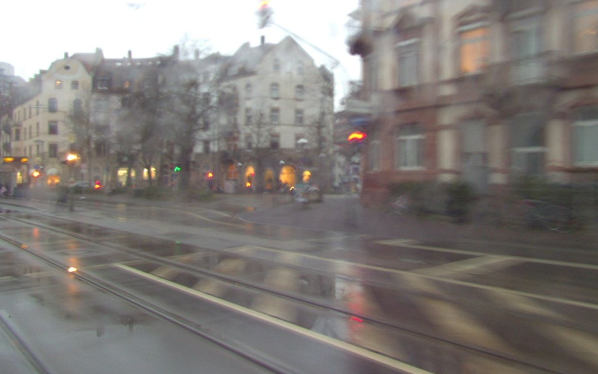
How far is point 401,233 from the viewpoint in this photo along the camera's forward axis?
12.8 m

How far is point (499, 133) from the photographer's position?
58.8ft

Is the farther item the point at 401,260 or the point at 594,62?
the point at 401,260

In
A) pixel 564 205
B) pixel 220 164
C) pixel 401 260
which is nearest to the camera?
pixel 564 205

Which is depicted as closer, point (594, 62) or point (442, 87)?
point (594, 62)

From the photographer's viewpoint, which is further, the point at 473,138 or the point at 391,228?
the point at 473,138

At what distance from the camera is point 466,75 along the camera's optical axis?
61.6 feet

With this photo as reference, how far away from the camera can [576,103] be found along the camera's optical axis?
639 inches

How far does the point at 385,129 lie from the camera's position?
2155 cm

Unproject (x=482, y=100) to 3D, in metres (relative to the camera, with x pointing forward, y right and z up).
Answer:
(18.39, 7.35, 3.37)

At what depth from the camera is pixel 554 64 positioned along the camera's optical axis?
16.1 metres

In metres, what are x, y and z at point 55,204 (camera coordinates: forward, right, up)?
(25.14, -13.90, -1.00)

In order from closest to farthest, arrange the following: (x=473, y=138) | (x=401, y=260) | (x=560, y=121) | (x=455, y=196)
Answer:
(x=455, y=196)
(x=560, y=121)
(x=473, y=138)
(x=401, y=260)

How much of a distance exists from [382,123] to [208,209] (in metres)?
9.67

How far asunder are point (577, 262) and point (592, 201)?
1588 millimetres

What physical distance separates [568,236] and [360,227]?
5.49 meters

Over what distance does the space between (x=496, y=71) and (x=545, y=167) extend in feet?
12.7

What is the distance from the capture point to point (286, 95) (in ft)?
200

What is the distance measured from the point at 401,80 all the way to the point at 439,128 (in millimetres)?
3069

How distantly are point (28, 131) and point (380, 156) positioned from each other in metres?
73.1

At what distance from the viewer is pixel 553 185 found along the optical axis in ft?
41.6

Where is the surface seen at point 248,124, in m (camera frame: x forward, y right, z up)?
(60.61, -6.82, 8.23)

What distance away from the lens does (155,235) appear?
12024 millimetres
